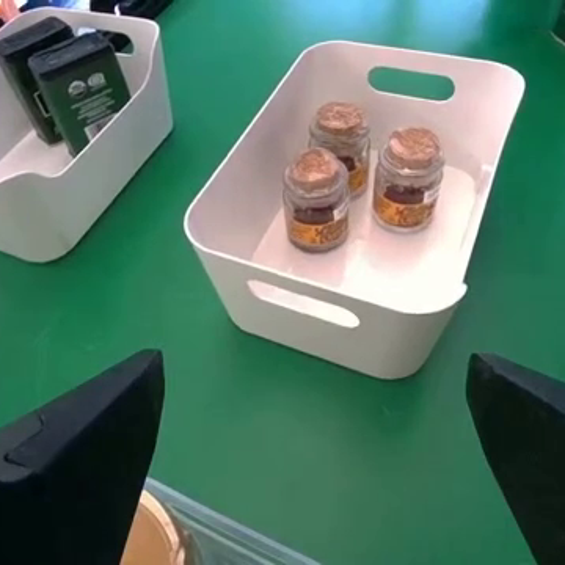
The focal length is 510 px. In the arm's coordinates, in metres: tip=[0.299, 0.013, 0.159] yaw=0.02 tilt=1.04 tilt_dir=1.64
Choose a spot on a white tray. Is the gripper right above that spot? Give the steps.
White tray: at (355, 303)
Where the gripper would land: (312, 550)
Error right in the image ≈ 0.026 m
Error up in the image ≈ 0.082 m
Image right, in the arm's axes = (cos(yaw), sin(yaw)) = (cos(0.02), sin(0.02)) = (1.000, 0.020)
Image up, in the arm's axes = (-sin(yaw), cos(yaw)) = (-0.020, 1.000)
Move = error right * image right + error up * image up = 0.026 * (1.000, 0.020) + 0.082 * (-0.020, 1.000) = (0.024, 0.083) m
New position = tip + move = (0.299, 0.013) + (0.024, 0.083) = (0.323, 0.096) m
Length of the move = sqrt(0.024^2 + 0.083^2) = 0.086 m
Lined up (within 0.02 m)? 0.086 >= 0.02, so no
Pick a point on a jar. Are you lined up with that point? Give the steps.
Jar: at (317, 195)
Where the gripper would land: (312, 550)
Error right in the image ≈ 0.016 m
Error up in the image ≈ 0.175 m
Image right, in the arm's axes = (cos(yaw), sin(yaw)) = (cos(0.02), sin(0.02)) = (1.000, 0.020)
Image up, in the arm's axes = (-sin(yaw), cos(yaw)) = (-0.020, 1.000)
Move = error right * image right + error up * image up = 0.016 * (1.000, 0.020) + 0.175 * (-0.020, 1.000) = (0.013, 0.175) m
New position = tip + move = (0.299, 0.013) + (0.013, 0.175) = (0.312, 0.188) m
Length of the move = sqrt(0.013^2 + 0.175^2) = 0.175 m
Lined up (within 0.02 m)? 0.175 >= 0.02, so no
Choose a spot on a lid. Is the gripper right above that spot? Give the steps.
Lid: at (411, 149)
Where the gripper would land: (312, 550)
Error right in the image ≈ 0.073 m
Error up in the image ≈ 0.196 m
Image right, in the arm's axes = (cos(yaw), sin(yaw)) = (cos(0.02), sin(0.02)) = (1.000, 0.020)
Image up, in the arm's axes = (-sin(yaw), cos(yaw)) = (-0.020, 1.000)
Move = error right * image right + error up * image up = 0.073 * (1.000, 0.020) + 0.196 * (-0.020, 1.000) = (0.069, 0.197) m
New position = tip + move = (0.299, 0.013) + (0.069, 0.197) = (0.368, 0.210) m
Length of the move = sqrt(0.069^2 + 0.197^2) = 0.209 m
Lined up (within 0.02 m)? 0.209 >= 0.02, so no
